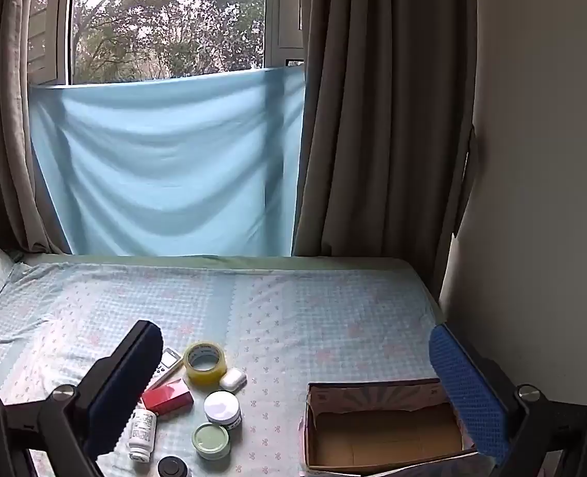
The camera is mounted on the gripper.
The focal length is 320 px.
> Estimate the true distance between the bed located at column 294, row 295 and the light blue cloth located at column 170, row 171.
Options: 338 mm | 688 mm
688 mm
> From the camera, how far is the light blue cloth located at column 170, row 171?
Options: 1149 mm | 4052 mm | 2157 mm | 611 mm
1149 mm
> Which of these is closer to the viewer: the bed located at column 294, row 295 or the box located at column 384, row 437?
Options: the box | the bed
the box
> Is the surface at column 119, row 52 set back farther from the camera than the surface at column 465, row 452?
Options: No | Yes
Yes
> I need the actual distance from the surface at column 83, row 52 to the box located at column 384, row 437, not the on-screen one.
Options: 1604 mm | 434 mm | 3084 mm | 834 mm
1604 mm
> Please estimate how far the surface at column 465, row 452 lies from the surface at column 111, row 76.
Options: 1540 mm | 1081 mm
1540 mm
> distance camera the surface at column 83, row 52
Options: 452 mm | 921 mm | 1315 mm | 645 mm
921 mm
